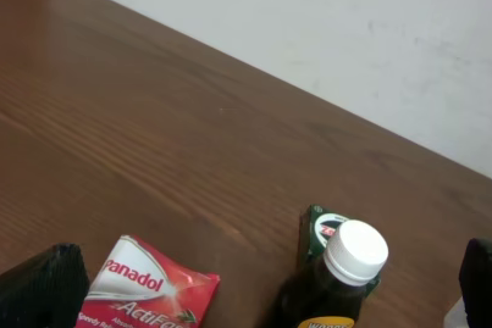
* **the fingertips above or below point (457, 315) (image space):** above
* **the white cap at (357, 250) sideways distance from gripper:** 4.8 centimeters to the right
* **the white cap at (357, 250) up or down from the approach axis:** down
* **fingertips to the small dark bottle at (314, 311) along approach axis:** 7.8 centimeters
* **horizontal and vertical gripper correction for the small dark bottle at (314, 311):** 2.8 centimeters to the right; 11.7 centimeters down
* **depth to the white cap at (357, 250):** 20.4 centimeters
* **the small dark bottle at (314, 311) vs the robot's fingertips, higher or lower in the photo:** lower
